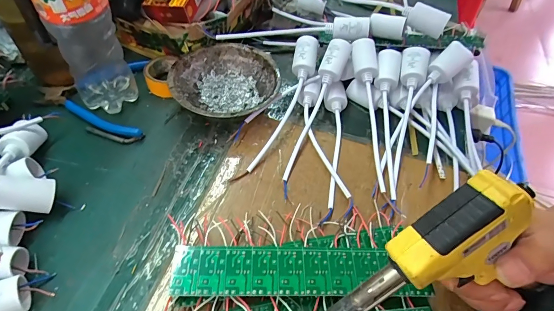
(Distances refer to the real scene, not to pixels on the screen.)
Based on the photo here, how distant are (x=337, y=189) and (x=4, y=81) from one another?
406mm

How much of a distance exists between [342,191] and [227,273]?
0.478 feet

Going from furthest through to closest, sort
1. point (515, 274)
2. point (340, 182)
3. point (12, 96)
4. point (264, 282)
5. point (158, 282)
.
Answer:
point (12, 96) → point (340, 182) → point (158, 282) → point (264, 282) → point (515, 274)

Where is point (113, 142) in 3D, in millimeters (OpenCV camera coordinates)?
(-180, -14, 377)

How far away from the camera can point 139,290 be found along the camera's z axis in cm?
28.4

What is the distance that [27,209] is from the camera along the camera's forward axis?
298mm

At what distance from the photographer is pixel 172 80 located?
388 millimetres

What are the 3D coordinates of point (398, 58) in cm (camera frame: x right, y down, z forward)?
(14.7, -11.8, 41.3)

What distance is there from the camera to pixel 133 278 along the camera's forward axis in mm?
290

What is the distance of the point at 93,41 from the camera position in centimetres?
34.6

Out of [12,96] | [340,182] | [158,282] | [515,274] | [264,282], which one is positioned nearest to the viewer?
[515,274]

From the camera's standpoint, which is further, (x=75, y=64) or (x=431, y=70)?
(x=431, y=70)

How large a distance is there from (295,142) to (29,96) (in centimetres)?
32.1

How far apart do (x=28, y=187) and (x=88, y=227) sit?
0.200 feet

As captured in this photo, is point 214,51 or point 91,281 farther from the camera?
point 214,51

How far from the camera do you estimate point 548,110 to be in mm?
1798

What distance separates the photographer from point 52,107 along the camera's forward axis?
400 mm

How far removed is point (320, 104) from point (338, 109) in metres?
0.023

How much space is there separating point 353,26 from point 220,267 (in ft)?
1.027

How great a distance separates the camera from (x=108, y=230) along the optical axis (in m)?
0.315

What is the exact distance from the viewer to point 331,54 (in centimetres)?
39.8

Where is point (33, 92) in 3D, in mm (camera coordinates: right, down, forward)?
(-293, -76, 412)

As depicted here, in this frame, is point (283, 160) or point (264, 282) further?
point (283, 160)
